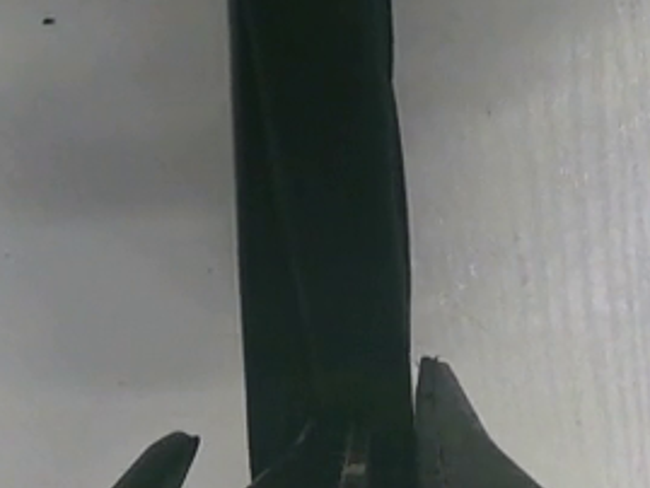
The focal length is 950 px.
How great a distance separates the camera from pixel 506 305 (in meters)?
0.201

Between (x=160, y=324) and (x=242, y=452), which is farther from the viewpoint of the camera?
(x=242, y=452)

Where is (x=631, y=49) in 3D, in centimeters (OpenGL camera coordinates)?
(5.3, 3.4, -16.0)

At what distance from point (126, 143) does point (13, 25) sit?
0.098ft

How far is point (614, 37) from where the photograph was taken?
159 millimetres

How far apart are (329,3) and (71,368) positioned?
0.126 metres

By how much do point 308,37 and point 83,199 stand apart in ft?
0.237

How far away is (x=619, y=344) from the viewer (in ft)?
0.661

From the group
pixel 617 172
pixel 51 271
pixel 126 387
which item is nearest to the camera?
pixel 617 172

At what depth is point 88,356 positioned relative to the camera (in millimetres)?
233

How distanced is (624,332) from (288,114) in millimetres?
92

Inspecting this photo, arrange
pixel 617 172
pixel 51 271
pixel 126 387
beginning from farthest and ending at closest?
pixel 126 387 > pixel 51 271 > pixel 617 172

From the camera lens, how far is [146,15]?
0.173 m

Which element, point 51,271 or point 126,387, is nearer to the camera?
point 51,271

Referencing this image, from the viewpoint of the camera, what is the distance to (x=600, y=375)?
0.685 ft

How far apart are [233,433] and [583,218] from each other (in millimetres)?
109

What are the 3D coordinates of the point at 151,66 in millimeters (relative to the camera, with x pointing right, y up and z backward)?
(-32, 33, -179)

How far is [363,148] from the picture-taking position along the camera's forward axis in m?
0.157

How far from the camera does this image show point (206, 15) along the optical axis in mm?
171

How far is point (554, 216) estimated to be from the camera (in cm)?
18.4

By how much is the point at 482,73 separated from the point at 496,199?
0.091ft

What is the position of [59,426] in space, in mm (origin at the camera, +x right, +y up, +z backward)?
(-69, -48, -252)

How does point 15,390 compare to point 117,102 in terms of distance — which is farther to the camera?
point 15,390
